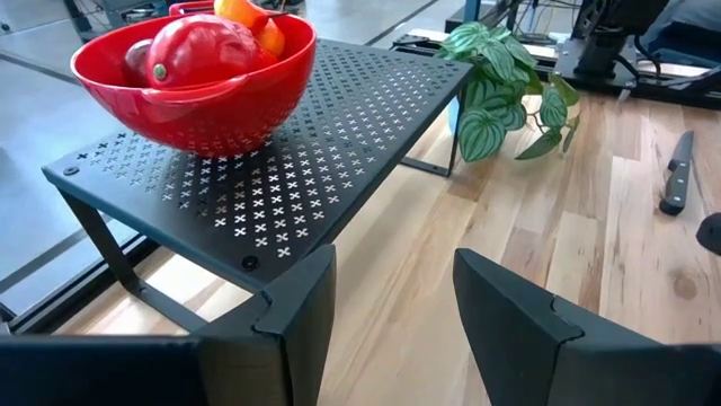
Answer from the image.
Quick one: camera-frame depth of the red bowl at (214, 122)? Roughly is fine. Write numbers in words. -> Two hundred six millimetres
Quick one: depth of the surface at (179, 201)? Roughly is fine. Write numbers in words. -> Two hundred thirty-one millimetres
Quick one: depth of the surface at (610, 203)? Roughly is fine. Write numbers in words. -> Four hundred fifteen millimetres
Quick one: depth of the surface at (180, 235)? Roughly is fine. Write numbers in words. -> Two hundred eight millimetres
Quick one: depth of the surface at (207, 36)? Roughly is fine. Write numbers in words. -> One hundred ninety-five millimetres
